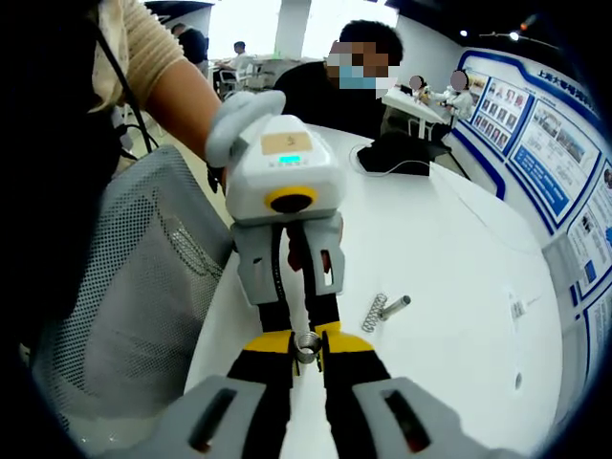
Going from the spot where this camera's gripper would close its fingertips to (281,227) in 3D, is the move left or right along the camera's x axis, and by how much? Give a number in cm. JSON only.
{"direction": "left", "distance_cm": 2.5}

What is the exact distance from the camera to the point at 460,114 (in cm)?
139.1

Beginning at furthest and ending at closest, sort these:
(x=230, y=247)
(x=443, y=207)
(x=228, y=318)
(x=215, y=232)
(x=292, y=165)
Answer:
(x=443, y=207)
(x=230, y=247)
(x=215, y=232)
(x=228, y=318)
(x=292, y=165)

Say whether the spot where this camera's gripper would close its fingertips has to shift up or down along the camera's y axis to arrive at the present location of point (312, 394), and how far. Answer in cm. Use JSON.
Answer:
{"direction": "down", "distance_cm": 10.7}

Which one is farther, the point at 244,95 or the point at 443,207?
the point at 443,207

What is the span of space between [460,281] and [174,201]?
0.453m

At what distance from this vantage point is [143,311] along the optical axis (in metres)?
0.148

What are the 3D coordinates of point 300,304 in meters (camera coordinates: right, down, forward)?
(-0.010, 0.081, 0.232)

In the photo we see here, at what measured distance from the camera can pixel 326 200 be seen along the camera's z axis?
11.8 cm

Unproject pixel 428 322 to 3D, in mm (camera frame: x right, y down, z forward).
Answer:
(171, 123, 233)

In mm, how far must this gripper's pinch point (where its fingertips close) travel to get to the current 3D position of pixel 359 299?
136

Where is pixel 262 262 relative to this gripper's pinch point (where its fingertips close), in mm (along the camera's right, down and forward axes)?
(-38, -43, 17)

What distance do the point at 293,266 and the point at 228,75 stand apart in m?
3.977

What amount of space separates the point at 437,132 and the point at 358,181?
2149 millimetres

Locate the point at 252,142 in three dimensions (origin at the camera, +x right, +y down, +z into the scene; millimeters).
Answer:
(-29, -48, 93)

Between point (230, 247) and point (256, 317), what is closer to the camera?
point (256, 317)

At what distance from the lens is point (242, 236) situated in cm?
14.2

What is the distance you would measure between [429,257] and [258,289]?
0.299 meters

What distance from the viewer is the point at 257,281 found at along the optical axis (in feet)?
0.457

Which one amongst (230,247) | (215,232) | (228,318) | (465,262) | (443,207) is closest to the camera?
(228,318)

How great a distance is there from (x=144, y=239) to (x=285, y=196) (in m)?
0.172

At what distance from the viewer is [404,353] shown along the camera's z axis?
0.672 ft

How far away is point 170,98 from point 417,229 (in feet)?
1.435

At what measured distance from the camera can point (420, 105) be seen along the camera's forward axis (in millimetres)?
1610

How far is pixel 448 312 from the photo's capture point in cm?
24.6

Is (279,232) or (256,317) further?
(256,317)

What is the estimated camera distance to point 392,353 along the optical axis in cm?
20.4
